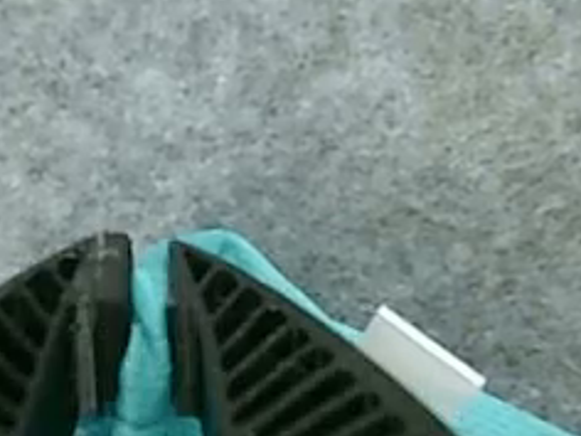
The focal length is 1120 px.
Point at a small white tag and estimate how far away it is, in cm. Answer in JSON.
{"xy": [417, 360], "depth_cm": 14.3}
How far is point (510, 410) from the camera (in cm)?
14.3
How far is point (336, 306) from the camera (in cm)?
14.4
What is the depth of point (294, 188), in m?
0.14
